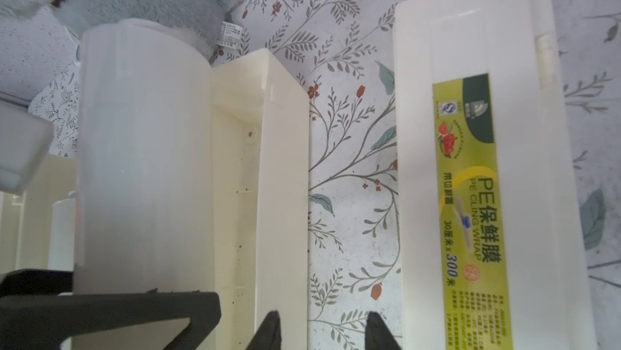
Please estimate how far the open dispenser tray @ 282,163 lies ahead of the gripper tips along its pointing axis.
about 113 millimetres
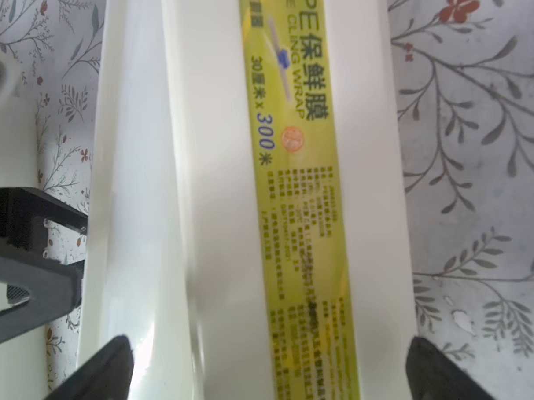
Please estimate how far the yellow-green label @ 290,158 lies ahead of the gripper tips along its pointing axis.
about 35 millimetres
